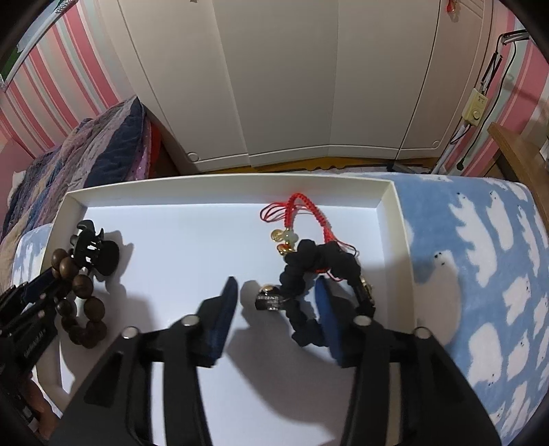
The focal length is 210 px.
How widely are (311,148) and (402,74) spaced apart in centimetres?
58.7

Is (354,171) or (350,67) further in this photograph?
(354,171)

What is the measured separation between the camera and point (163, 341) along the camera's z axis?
6.1 cm

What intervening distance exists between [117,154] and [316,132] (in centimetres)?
85.8

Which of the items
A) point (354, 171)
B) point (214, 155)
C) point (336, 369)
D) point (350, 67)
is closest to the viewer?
point (336, 369)

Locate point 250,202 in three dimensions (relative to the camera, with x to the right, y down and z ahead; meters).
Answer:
(-0.019, -0.018, 0.164)

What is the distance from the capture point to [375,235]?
5.78 inches

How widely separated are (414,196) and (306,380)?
173 millimetres

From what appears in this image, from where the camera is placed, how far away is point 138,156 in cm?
65.2

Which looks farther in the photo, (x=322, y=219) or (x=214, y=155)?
(x=214, y=155)

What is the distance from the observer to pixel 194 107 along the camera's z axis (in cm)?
73.6

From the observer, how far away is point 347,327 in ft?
0.244

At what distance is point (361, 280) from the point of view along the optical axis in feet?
0.394

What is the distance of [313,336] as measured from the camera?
0.358 ft

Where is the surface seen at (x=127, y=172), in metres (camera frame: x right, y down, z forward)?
(-0.524, -0.190, 0.602)

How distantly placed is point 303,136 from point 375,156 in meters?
0.436

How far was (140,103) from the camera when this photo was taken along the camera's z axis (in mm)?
653
